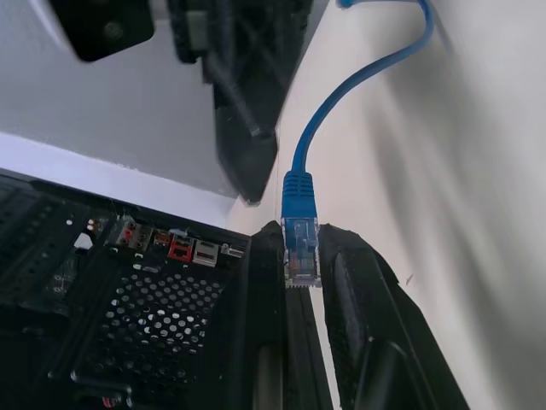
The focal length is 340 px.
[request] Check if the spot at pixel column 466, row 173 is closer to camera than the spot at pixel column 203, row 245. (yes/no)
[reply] Yes
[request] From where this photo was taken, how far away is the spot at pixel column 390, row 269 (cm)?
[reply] The spot at pixel column 390, row 269 sits about 7.5 cm away.
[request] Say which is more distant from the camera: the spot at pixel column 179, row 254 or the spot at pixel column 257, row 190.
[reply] Farther: the spot at pixel column 179, row 254
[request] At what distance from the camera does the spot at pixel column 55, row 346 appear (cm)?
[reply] The camera is 21.3 cm from the spot at pixel column 55, row 346.
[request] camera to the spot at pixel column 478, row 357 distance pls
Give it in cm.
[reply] About 13.7 cm.
